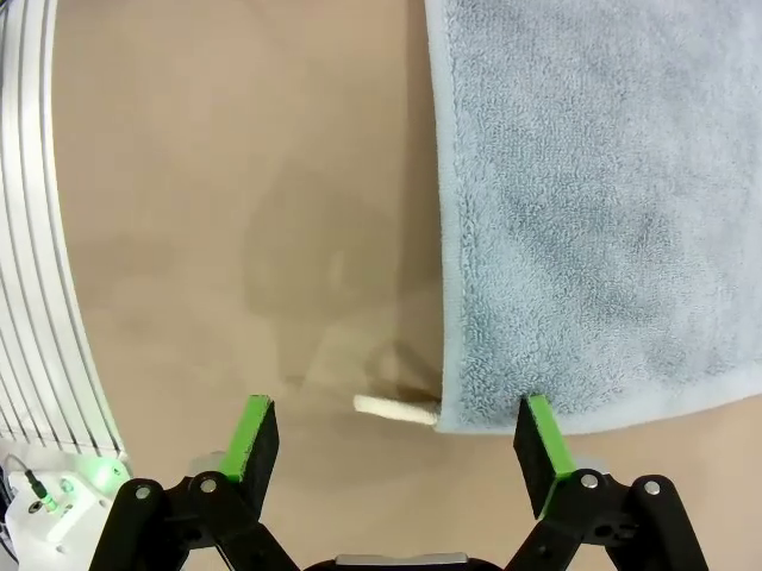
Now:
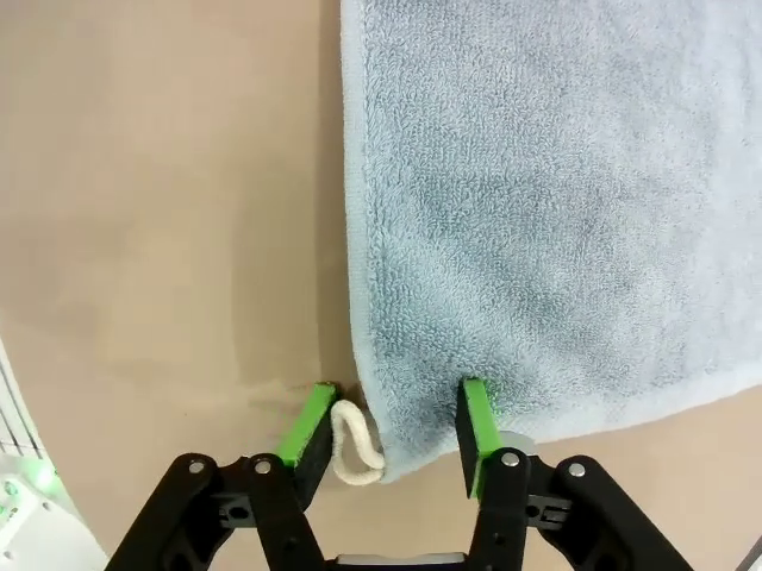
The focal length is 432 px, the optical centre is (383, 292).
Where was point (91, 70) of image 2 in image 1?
[188, 71]
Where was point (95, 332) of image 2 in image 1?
[187, 318]
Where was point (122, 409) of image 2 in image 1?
[207, 394]
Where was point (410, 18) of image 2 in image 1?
[487, 31]
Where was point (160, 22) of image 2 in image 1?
[256, 28]
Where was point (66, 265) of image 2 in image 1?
[159, 254]
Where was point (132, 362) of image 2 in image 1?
[223, 346]
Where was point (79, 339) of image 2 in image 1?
[168, 325]
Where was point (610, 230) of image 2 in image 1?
[667, 223]
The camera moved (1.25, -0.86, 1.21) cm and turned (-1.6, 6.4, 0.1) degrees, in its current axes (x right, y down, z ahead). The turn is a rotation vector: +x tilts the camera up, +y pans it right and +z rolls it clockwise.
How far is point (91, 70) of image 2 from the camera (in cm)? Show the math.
In image 1: (188, 71)
Lens distortion: too large to triangulate
Depth ~ 10.0 cm
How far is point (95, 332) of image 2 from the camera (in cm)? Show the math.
In image 1: (187, 318)
Lens distortion: too large to triangulate
Depth ~ 12.9 cm
